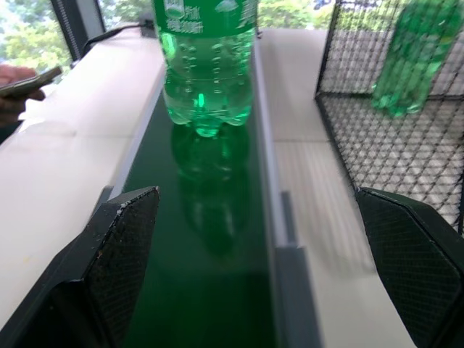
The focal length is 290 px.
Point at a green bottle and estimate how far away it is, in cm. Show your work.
Location: (402, 83)
Endpoints: (391, 41), (441, 65)
Size in the image = √((441 − 391)² + (65 − 41)²) = 55 px
Physical size ≈ 5.7 cm
Distance = focal length × physical size ÷ size in the image = 290 × 5.7 ÷ 55 = 30.1 cm
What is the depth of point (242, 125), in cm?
21.3
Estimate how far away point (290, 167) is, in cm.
27.6
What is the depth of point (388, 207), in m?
0.079
